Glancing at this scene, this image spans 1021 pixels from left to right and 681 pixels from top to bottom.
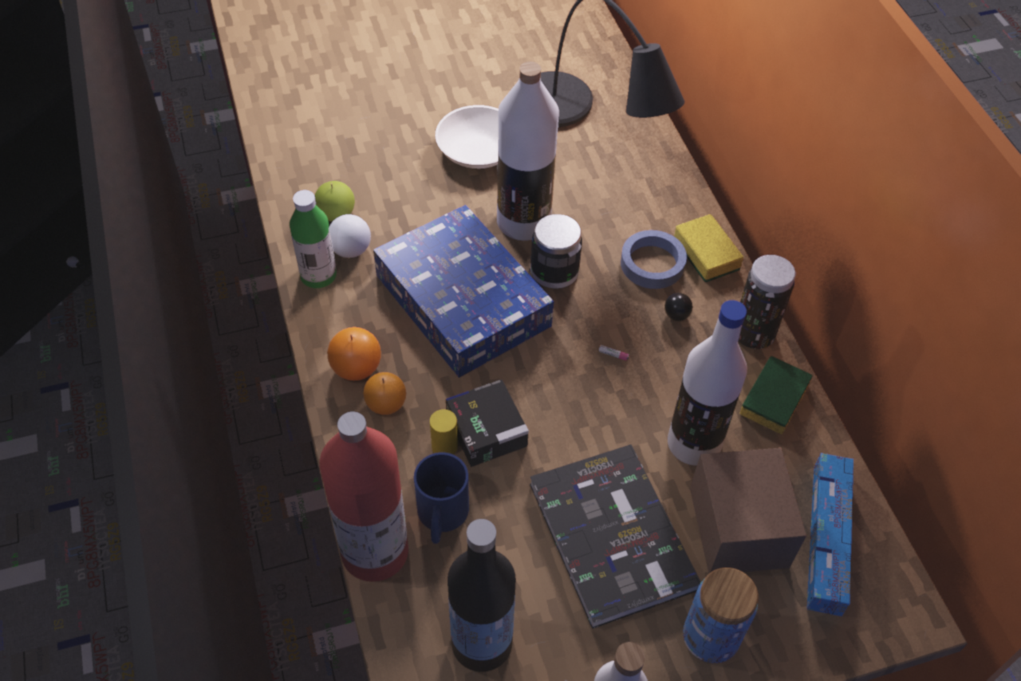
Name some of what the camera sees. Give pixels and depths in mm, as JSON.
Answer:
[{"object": "box", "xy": [747, 510], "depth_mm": 1382}, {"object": "book", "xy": [613, 536], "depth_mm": 1438}]

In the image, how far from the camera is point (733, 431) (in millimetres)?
1561

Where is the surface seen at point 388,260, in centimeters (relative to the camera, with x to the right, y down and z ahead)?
(-18.3, -12.0, 165.6)

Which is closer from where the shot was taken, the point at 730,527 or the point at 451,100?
the point at 730,527

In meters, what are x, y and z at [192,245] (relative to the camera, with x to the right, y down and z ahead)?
(-0.843, -0.253, 2.932)

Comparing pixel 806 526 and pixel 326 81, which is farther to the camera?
pixel 326 81

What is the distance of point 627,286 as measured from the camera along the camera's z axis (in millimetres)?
1715

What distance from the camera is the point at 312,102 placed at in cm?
195.0

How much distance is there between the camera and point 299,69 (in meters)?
2.001

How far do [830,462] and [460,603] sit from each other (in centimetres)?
57.6

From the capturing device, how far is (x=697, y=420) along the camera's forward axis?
144.1cm

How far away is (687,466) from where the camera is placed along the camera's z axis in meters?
1.527

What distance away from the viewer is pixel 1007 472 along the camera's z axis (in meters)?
1.390

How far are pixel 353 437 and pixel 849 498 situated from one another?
680 mm

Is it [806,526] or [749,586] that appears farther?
[806,526]

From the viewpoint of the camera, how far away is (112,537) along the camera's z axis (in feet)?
8.102

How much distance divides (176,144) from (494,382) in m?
2.009

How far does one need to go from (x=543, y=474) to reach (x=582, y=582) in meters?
0.162
